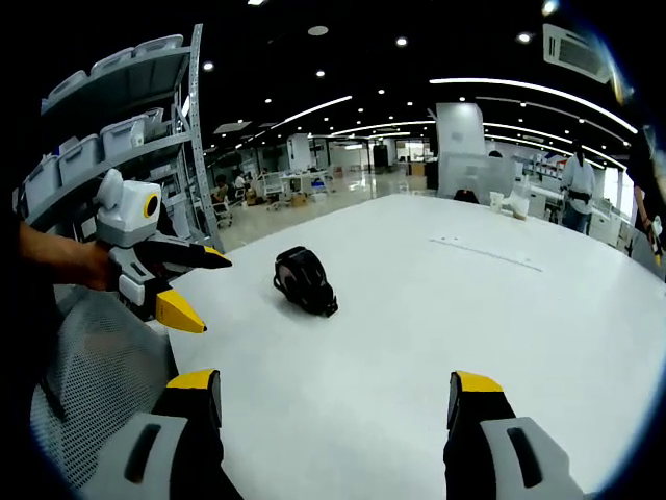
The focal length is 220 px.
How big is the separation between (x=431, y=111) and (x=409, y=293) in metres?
5.841

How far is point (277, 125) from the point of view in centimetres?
490.2

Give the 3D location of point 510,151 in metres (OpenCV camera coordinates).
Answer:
(4.684, -3.090, 3.936)

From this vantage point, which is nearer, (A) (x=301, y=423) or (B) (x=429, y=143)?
(A) (x=301, y=423)

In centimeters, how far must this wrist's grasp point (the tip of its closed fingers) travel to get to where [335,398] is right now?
9.3

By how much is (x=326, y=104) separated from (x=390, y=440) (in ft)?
18.766

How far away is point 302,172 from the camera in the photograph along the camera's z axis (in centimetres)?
499.2

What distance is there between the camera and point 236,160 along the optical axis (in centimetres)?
504.3

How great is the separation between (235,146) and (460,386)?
6539mm

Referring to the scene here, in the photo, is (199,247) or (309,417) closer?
(309,417)

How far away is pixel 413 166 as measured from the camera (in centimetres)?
500.1

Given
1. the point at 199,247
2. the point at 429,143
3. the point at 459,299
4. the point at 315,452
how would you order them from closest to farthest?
the point at 315,452 < the point at 199,247 < the point at 459,299 < the point at 429,143

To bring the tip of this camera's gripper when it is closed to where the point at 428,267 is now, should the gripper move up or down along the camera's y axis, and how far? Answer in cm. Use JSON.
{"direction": "up", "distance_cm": 6.0}

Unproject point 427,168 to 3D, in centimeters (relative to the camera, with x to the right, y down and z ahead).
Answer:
(234.7, -253.8, 496.8)

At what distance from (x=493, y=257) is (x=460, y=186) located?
834 mm

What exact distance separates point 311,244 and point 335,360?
1.229ft

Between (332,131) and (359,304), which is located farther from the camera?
(332,131)

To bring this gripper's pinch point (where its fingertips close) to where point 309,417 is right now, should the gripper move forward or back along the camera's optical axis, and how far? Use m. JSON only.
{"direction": "forward", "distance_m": 0.046}

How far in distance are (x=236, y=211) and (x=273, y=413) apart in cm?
548.2

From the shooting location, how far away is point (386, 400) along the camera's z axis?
179 millimetres

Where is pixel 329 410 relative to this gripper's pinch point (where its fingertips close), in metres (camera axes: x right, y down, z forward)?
(-0.011, 0.075, 0.051)

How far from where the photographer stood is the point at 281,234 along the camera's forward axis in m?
0.675

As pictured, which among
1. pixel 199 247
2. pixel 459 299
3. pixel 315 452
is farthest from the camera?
pixel 459 299

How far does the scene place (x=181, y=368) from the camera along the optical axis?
0.737 feet

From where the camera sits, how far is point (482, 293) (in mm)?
301

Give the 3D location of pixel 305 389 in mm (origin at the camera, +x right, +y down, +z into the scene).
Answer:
(-32, 127, 202)

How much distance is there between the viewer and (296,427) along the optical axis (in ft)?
0.529
